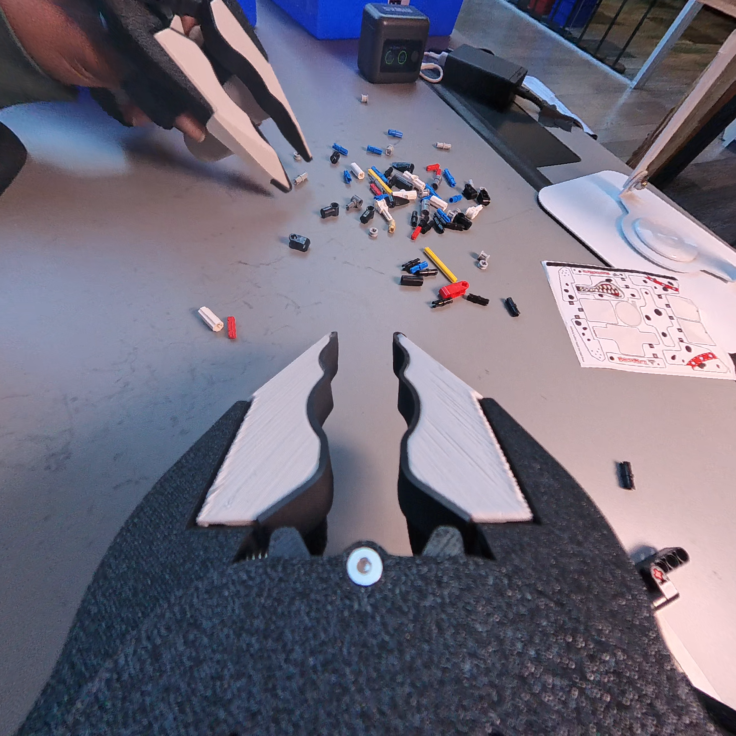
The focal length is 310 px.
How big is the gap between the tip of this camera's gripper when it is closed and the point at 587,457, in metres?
0.156

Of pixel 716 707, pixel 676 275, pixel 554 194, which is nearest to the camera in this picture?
pixel 716 707

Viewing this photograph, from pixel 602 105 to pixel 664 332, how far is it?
11.248 ft

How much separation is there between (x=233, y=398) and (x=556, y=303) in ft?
0.831

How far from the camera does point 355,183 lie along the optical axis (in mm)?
288

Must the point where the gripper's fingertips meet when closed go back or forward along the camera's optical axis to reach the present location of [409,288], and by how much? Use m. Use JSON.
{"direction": "forward", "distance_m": 0.082}

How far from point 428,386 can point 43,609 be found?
6.81 inches

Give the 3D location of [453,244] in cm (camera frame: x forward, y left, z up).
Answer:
(26.9, -7.4, 10.7)

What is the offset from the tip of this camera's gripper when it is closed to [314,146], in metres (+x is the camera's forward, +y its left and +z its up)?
(0.154, 0.053, 0.206)

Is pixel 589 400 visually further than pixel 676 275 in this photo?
No

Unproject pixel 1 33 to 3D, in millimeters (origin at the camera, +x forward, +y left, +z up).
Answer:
(176, 209, 191)

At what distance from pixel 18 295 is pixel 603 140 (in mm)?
3062

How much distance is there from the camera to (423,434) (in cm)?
8.3

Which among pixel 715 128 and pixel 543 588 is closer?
pixel 543 588

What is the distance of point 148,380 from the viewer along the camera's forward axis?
17.1 cm

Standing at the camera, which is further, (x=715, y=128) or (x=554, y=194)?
(x=715, y=128)

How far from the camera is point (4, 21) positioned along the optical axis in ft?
0.568

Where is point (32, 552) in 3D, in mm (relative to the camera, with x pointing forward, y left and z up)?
(128, 140, -77)

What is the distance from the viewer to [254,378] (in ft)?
0.593

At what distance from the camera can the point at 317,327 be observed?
20.6 centimetres

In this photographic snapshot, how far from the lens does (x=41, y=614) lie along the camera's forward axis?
0.394ft

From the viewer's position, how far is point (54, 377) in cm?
16.3

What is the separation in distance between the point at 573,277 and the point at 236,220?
283mm

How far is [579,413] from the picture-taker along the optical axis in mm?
204

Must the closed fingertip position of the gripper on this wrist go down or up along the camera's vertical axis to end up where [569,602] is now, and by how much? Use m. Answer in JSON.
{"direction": "down", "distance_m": 0.053}

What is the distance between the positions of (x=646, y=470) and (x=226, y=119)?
1.143 feet

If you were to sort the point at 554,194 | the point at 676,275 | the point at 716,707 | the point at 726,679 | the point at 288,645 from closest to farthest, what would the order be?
the point at 288,645 → the point at 716,707 → the point at 726,679 → the point at 676,275 → the point at 554,194
